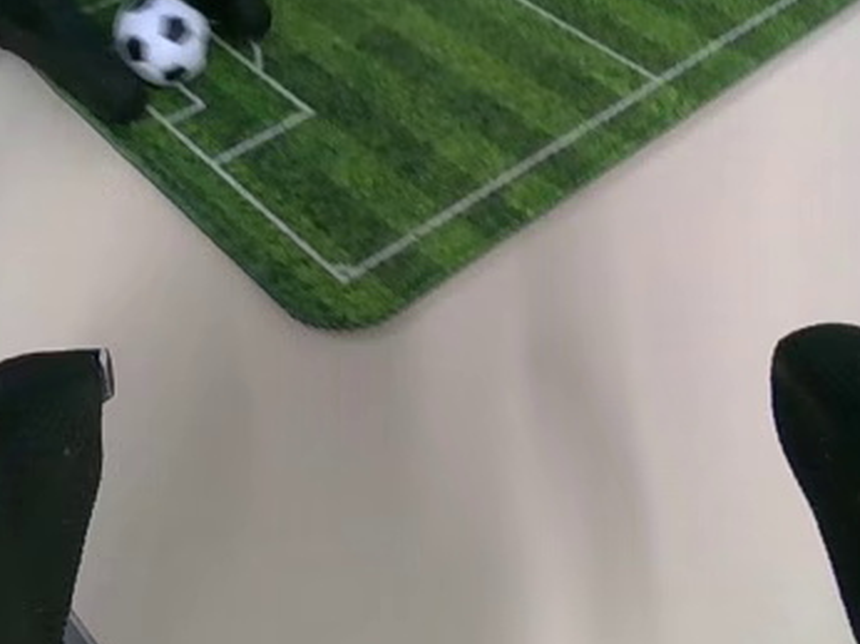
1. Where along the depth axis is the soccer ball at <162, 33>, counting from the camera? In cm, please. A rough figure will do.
25
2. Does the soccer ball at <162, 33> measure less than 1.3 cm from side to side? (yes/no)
no
